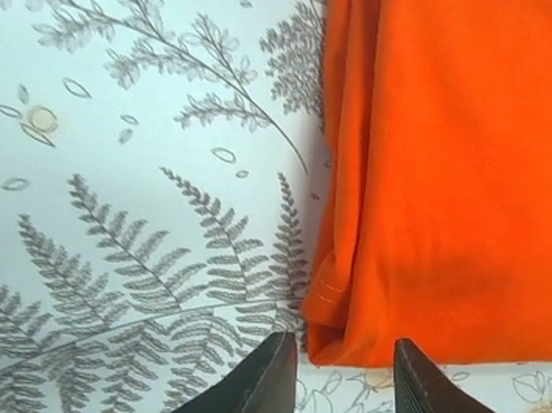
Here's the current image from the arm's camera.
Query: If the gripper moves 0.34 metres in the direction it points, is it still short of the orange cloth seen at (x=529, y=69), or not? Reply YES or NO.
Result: NO
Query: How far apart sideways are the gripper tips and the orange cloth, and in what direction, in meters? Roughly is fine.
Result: I'd say 0.08 metres to the right.
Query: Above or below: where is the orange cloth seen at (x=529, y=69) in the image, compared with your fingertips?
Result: The orange cloth seen at (x=529, y=69) appears above the fingertips in the image.
